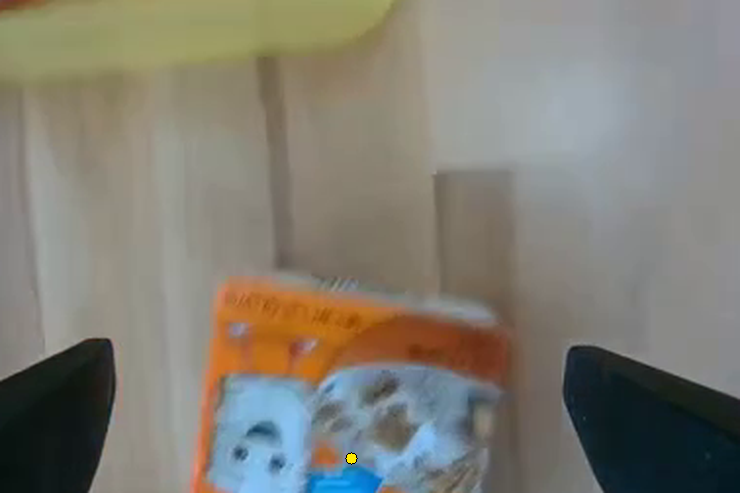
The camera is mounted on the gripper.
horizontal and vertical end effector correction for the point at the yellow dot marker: Right by 1 cm and down by 5 cm.
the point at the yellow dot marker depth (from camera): 16 cm.
